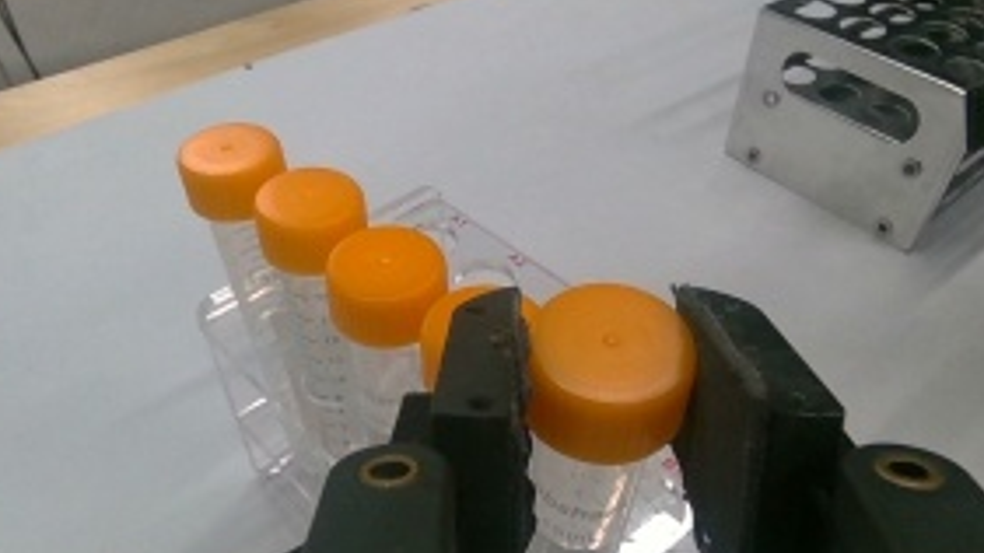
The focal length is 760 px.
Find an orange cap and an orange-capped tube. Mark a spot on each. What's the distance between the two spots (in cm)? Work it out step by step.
Orange cap: pixel (229, 159), depth ≈ 15.1 cm
Orange-capped tube: pixel (611, 365), depth ≈ 9.6 cm
Gap across the image ≈ 8.0 cm
Depth gap = 15.1 - 9.6 = 5.5 cm
Distance = √(gap across the image² + depth gap²) = √(8.0² + 5.5²) = 9.7 cm
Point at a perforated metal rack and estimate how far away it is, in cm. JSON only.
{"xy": [873, 120], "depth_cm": 31.6}
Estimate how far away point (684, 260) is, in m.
0.322
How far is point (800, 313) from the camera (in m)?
0.301
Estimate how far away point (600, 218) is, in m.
0.339
